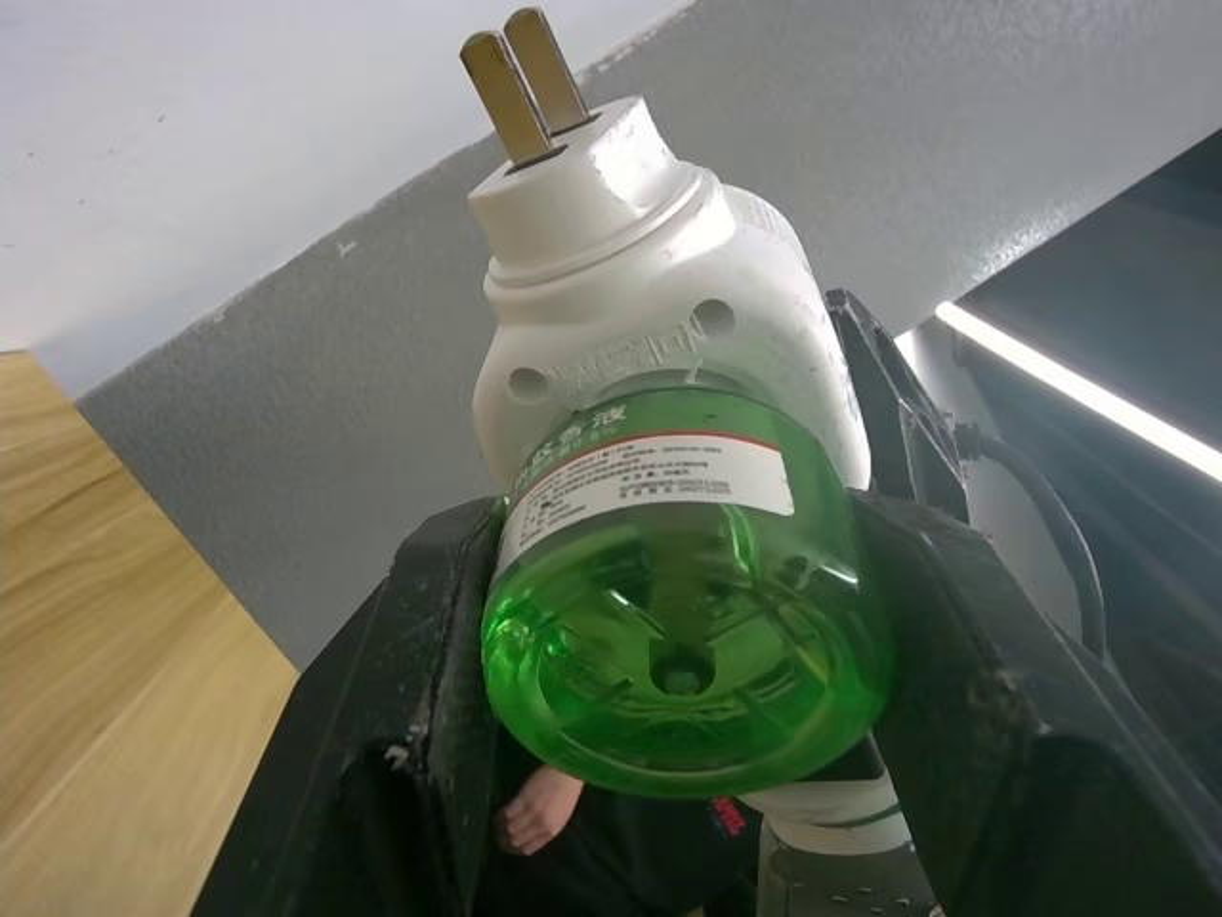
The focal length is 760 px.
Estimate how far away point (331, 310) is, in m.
0.666
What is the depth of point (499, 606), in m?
0.074
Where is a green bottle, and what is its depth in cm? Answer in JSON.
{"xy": [678, 633], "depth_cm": 7.4}
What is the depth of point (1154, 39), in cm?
68.2
